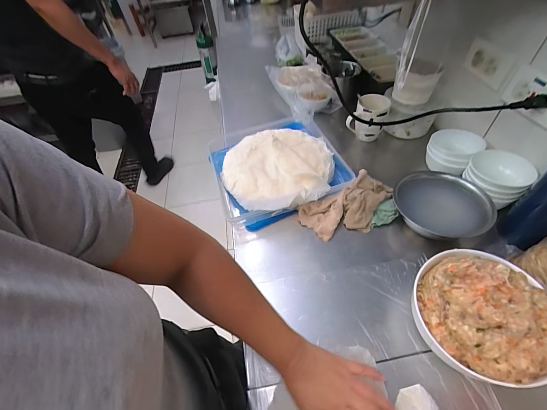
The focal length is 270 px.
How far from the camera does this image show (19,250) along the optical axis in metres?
0.148

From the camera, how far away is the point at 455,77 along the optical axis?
24.17 inches

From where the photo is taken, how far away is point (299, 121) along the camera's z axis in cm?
80.0

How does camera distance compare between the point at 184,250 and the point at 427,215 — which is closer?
the point at 184,250

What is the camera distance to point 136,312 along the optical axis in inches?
7.59

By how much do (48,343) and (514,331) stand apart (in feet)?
1.504

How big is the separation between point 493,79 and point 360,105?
26.0 centimetres

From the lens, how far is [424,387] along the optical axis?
39.3 centimetres

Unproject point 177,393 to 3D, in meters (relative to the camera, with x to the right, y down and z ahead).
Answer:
(-0.088, 0.172, 0.249)

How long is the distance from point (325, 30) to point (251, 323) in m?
1.010

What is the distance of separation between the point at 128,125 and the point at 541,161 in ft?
5.739

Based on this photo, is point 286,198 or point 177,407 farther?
point 286,198

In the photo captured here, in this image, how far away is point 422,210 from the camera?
542mm

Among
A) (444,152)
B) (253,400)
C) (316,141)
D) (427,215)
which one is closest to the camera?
(253,400)

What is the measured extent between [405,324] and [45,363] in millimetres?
471

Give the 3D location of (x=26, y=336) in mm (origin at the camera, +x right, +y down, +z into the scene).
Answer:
(-122, 65, 134)

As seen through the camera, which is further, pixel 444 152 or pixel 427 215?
pixel 444 152

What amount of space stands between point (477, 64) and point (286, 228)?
0.525m

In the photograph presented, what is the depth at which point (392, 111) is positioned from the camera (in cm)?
66.8

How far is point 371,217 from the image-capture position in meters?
0.561

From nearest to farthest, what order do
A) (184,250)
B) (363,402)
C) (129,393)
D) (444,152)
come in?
(129,393), (184,250), (363,402), (444,152)

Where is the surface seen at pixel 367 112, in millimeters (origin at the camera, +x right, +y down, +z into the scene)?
(228, -224, 660)

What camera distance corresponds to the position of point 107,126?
62.80 inches
